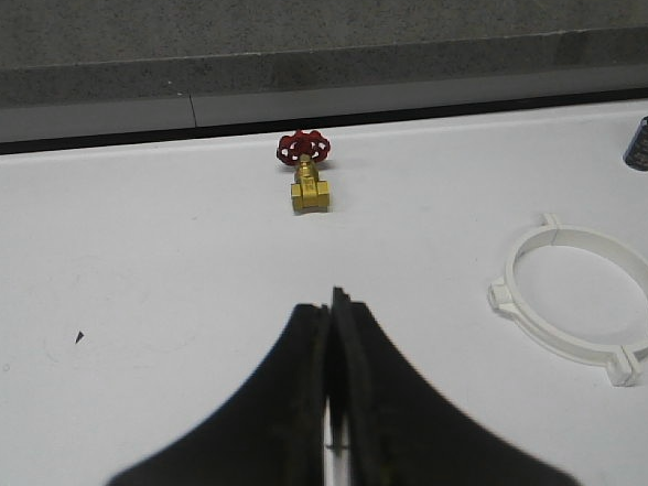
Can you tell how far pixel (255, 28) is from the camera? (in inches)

20.8 in

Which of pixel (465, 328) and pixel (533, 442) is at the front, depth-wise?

pixel (533, 442)

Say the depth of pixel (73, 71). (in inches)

19.4 in

